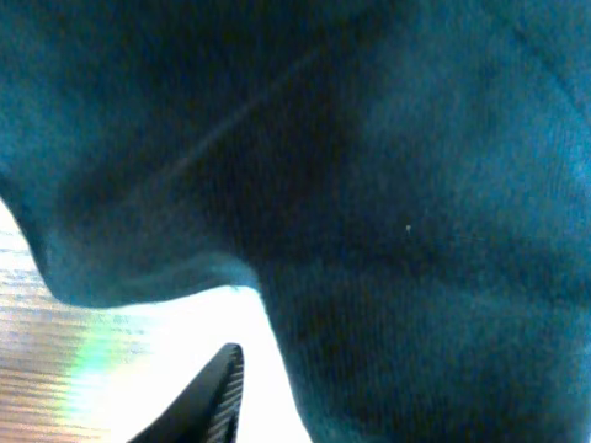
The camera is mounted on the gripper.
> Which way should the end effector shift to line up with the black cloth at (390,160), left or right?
Right.
